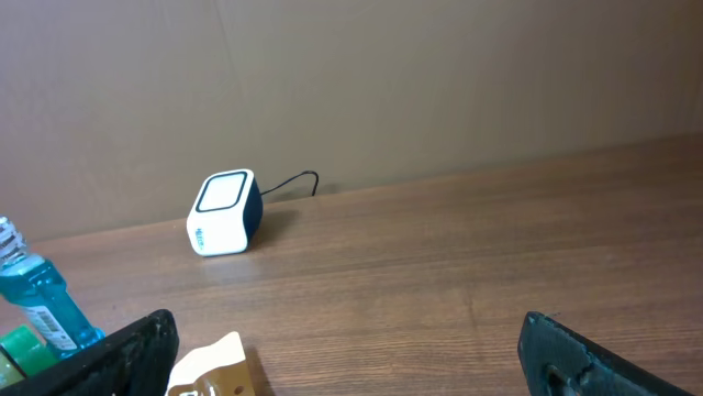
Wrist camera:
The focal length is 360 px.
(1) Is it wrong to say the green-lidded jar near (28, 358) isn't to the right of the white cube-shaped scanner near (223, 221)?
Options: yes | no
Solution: no
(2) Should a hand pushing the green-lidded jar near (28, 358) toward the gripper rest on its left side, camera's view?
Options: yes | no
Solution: yes
